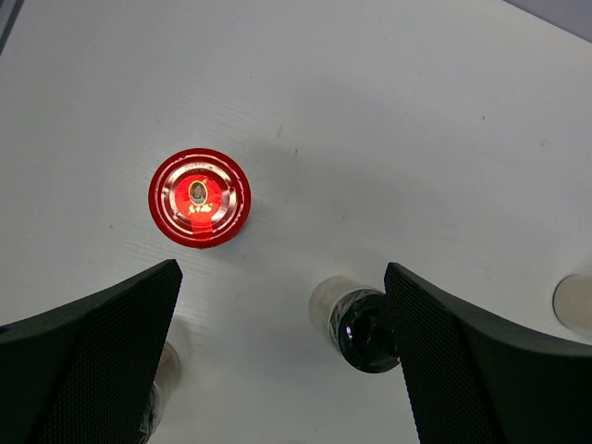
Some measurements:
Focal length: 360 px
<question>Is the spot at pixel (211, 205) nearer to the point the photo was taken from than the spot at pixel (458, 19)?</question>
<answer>yes</answer>
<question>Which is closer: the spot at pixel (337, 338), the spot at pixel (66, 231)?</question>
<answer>the spot at pixel (337, 338)</answer>
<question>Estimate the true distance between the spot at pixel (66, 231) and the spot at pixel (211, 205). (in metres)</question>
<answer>0.198 m</answer>
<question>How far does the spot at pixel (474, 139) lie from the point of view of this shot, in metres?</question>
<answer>0.411 m</answer>
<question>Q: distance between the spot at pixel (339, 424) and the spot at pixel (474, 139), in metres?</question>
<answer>0.347 m</answer>
